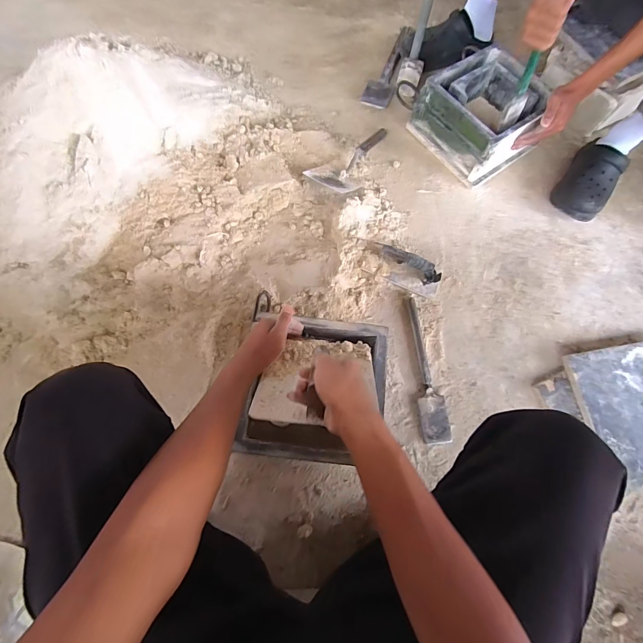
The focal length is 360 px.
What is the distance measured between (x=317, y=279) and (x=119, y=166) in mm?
459

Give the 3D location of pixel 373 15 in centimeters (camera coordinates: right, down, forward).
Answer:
(15.7, -91.9, 107.6)

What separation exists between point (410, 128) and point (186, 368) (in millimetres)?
786

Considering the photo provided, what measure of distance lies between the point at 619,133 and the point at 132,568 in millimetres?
1118

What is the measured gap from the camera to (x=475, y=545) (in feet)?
1.199

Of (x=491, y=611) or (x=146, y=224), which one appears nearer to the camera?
(x=491, y=611)

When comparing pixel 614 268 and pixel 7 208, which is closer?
pixel 7 208

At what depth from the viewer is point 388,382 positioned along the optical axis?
0.735 m

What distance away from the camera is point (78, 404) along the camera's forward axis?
0.337 metres

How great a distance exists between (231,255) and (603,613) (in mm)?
967

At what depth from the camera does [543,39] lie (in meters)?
0.620

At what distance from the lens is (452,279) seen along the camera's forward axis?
2.650 ft

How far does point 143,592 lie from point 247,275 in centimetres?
59.6

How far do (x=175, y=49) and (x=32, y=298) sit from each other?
785mm

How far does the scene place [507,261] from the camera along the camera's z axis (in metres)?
0.822

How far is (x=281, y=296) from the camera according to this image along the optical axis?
76.9cm

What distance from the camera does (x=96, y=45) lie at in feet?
2.015

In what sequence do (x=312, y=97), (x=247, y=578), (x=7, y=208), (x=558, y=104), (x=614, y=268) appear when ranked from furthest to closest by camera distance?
(x=312, y=97)
(x=614, y=268)
(x=558, y=104)
(x=7, y=208)
(x=247, y=578)

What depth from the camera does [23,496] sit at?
32.6cm

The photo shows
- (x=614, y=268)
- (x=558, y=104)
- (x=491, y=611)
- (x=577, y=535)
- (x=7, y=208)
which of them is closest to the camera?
(x=491, y=611)

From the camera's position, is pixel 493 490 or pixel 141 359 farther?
pixel 141 359

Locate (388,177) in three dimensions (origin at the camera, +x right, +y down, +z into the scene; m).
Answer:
(0.163, -0.351, 0.873)

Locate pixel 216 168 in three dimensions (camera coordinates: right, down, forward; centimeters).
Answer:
(-24.1, -35.2, 82.5)
